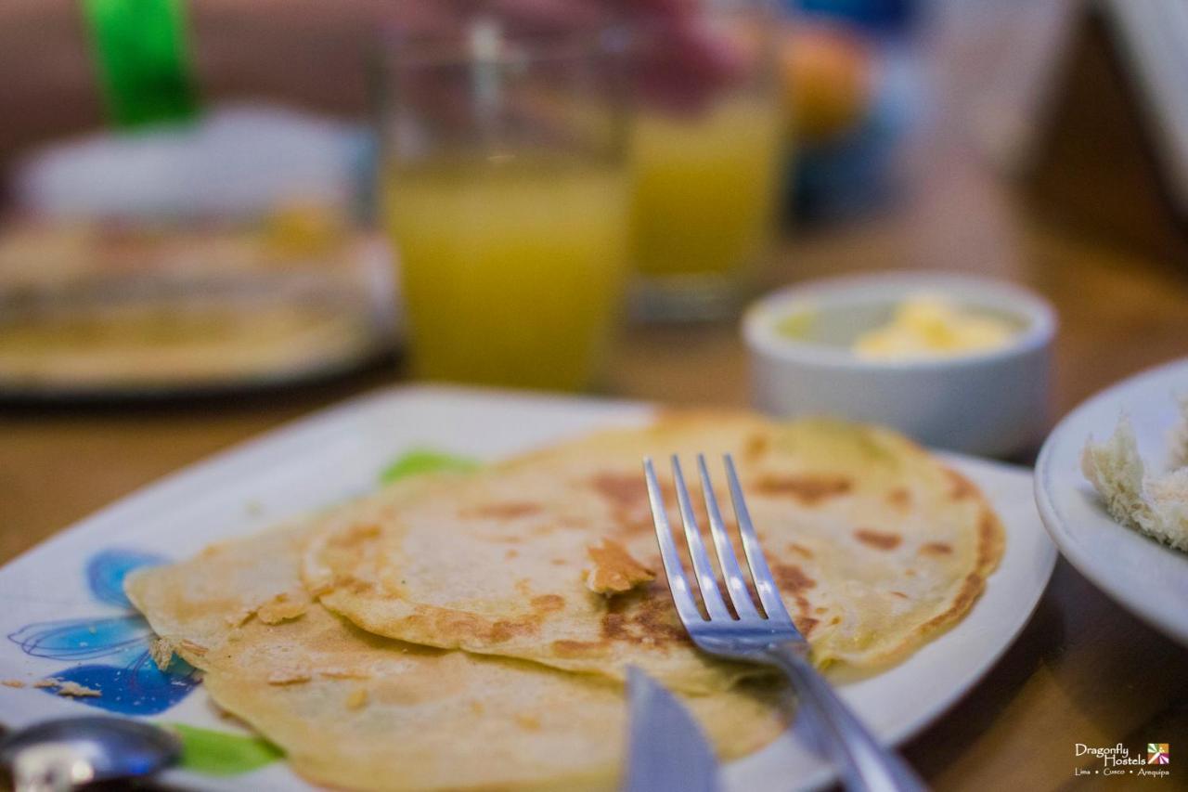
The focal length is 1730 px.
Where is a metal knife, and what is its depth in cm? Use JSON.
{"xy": [665, 742], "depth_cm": 32.5}
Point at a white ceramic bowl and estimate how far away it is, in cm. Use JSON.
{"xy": [907, 388], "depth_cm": 47.4}
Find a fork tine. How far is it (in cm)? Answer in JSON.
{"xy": [670, 551], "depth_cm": 38.0}
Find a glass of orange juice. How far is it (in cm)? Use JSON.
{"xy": [505, 201], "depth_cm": 55.7}
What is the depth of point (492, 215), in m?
0.556
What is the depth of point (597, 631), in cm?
36.7
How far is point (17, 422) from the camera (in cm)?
57.4
